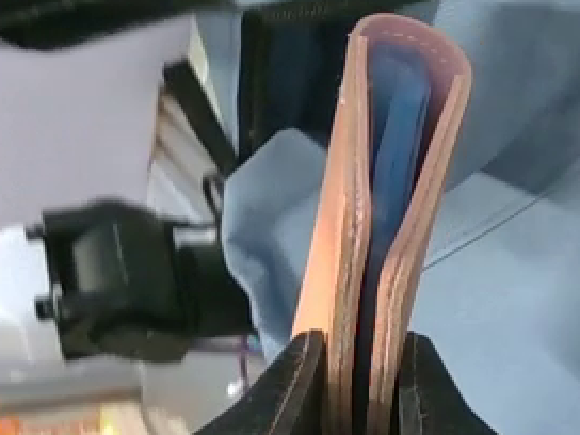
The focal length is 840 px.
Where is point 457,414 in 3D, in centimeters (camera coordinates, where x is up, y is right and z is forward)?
(-2.4, 2.1, 10.0)

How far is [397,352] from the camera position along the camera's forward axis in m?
0.129

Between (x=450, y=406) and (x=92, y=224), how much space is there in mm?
404

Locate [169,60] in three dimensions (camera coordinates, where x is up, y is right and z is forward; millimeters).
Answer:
(139, -105, 771)

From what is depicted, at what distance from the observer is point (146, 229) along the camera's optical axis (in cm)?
49.3

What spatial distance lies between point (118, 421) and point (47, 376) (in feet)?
0.274

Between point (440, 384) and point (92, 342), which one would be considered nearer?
point (440, 384)

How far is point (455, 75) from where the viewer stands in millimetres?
143

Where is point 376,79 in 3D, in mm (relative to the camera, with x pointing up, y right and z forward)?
(24, 15, 148)

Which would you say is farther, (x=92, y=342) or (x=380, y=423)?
(x=92, y=342)

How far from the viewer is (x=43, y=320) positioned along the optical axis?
461 millimetres

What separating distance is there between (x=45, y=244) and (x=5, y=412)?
0.312 meters

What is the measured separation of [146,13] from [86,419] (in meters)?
0.596

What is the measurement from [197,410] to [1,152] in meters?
0.277

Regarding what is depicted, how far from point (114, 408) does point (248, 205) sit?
0.493 m

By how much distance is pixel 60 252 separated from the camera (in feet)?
1.566

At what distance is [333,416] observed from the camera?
128 millimetres

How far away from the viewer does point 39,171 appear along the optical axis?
2.523 ft

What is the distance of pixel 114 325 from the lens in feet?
1.541

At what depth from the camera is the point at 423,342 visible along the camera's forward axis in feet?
0.436
